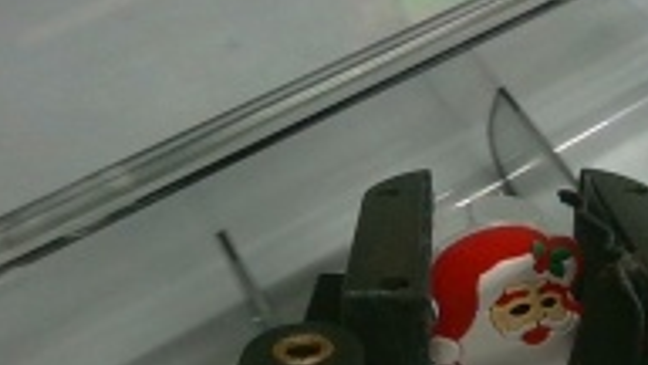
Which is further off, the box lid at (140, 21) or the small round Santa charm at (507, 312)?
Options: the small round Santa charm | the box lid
the box lid
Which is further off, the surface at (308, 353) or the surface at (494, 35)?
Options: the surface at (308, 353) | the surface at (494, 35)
the surface at (494, 35)
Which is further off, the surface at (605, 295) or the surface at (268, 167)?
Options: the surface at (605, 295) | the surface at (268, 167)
the surface at (268, 167)
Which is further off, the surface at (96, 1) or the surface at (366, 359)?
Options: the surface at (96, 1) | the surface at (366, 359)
the surface at (96, 1)
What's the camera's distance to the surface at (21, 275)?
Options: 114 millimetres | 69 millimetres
114 millimetres
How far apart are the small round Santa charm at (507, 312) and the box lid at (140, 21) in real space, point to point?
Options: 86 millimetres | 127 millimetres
127 millimetres
